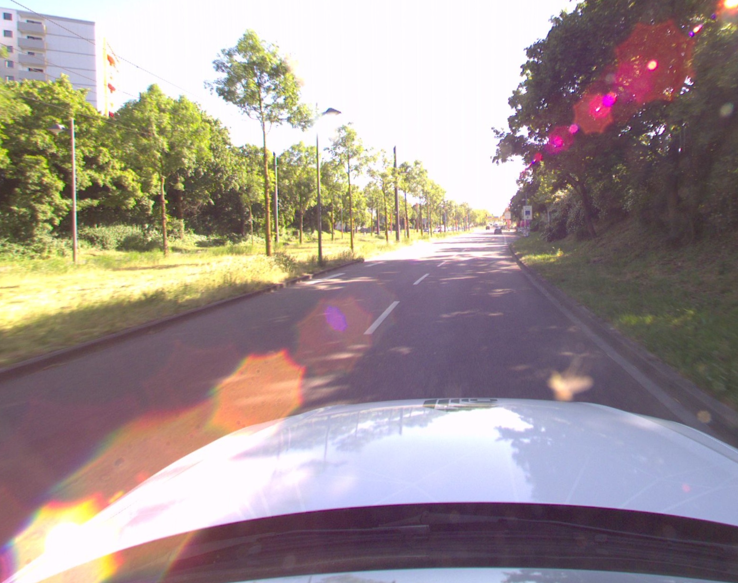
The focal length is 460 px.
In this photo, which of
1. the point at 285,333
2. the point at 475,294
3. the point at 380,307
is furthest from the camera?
the point at 475,294

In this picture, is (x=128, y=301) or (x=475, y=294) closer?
(x=128, y=301)

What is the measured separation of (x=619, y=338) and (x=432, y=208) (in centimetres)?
5750

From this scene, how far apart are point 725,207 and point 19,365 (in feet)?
43.1

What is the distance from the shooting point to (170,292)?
990cm

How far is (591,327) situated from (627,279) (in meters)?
3.97

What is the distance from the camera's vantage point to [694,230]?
12027mm

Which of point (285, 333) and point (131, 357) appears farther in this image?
point (285, 333)

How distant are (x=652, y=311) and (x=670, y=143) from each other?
7182 millimetres

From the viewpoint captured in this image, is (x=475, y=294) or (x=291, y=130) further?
(x=291, y=130)

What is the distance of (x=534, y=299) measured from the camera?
9219 mm

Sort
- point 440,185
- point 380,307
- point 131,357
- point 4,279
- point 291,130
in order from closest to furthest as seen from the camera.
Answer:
1. point 131,357
2. point 380,307
3. point 291,130
4. point 4,279
5. point 440,185

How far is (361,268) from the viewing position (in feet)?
59.9

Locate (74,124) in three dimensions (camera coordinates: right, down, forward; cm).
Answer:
(-1934, -1131, 3378)

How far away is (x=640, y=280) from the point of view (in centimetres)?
900

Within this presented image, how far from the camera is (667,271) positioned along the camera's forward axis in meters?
9.06

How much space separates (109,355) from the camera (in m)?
6.68

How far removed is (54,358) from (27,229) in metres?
31.0

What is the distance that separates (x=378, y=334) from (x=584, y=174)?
8.22m

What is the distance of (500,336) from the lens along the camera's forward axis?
252 inches

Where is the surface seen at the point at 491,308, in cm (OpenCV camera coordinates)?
(239, 33, 856)

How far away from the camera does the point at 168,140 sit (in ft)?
86.9

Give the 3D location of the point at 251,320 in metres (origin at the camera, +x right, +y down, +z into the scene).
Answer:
(-1.92, 0.45, 8.54)
